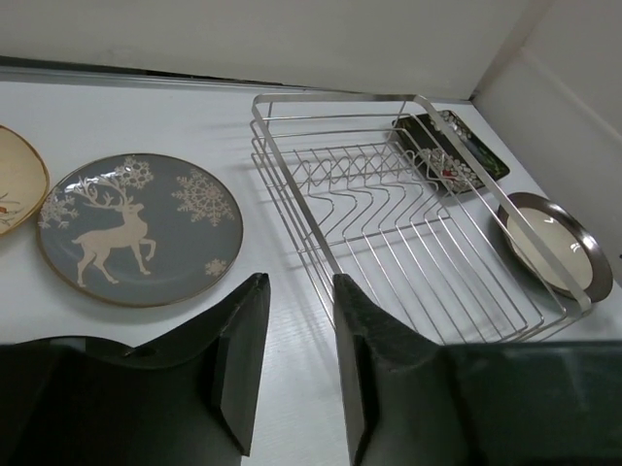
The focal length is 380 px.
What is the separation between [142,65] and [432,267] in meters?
0.55

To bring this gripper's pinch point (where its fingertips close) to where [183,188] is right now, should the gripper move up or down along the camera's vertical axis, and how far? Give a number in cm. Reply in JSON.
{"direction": "up", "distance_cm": 7.9}

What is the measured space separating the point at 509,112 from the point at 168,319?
0.88 m

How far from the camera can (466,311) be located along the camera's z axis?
0.53 meters

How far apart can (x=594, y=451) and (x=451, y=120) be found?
0.84 metres

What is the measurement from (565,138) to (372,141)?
438 millimetres

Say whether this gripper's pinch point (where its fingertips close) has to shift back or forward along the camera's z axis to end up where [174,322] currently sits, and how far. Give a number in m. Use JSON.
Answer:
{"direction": "forward", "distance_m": 0.243}

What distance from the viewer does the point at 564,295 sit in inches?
23.69

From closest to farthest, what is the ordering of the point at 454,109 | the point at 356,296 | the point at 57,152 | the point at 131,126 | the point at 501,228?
the point at 356,296
the point at 57,152
the point at 131,126
the point at 501,228
the point at 454,109

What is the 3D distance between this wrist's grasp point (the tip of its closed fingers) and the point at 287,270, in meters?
0.33

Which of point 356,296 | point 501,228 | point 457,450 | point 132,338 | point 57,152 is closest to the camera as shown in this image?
point 457,450

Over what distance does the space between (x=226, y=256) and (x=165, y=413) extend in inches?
15.46

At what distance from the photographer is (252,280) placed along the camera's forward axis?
0.14m

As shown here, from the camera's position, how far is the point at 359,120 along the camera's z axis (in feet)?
2.34

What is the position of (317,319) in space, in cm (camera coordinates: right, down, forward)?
(0.4, 9.6, 44.8)

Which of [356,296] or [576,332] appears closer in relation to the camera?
[356,296]

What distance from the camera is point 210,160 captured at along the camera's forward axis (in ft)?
1.75

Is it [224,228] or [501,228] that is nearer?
[224,228]

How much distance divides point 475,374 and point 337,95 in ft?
1.82

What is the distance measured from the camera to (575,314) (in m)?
0.59

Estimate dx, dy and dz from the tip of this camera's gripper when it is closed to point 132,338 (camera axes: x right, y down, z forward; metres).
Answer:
(-0.172, 0.082, 0.221)

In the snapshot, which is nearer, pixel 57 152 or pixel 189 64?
pixel 57 152

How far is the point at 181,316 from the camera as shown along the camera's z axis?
15.65 inches

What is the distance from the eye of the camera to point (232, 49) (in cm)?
63.0

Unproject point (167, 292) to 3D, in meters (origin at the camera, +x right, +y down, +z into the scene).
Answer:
(-0.153, 0.057, 0.397)

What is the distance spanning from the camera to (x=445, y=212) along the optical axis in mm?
640

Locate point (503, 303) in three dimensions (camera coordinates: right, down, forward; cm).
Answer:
(28.2, 9.6, 56.0)
